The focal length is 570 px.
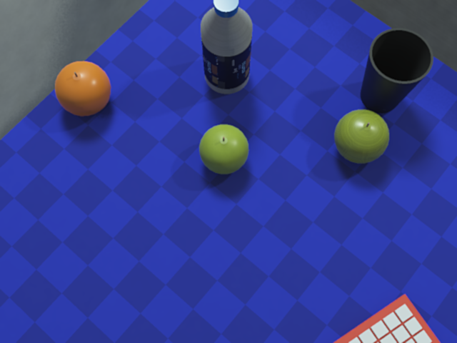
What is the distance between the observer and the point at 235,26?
2.333 ft

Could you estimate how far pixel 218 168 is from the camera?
760mm

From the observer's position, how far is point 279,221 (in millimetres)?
778

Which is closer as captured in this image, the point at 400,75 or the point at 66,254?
the point at 66,254

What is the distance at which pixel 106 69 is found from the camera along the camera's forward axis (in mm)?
858

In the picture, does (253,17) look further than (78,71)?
Yes

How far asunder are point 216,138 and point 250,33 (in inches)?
5.66

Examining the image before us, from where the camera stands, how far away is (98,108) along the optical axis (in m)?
0.80

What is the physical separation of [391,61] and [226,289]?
39.3 cm

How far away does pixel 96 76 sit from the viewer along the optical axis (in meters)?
0.78

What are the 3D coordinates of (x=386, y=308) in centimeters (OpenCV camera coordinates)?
(20.2, 17.4, 72.6)

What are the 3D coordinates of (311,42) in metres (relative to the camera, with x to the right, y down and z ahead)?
(0.128, -0.198, 0.873)

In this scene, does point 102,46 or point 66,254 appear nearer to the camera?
point 66,254

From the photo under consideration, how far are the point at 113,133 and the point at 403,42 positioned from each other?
423 millimetres

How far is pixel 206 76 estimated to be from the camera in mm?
832

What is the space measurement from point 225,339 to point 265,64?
0.40 m

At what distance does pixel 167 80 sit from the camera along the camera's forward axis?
33.53 inches
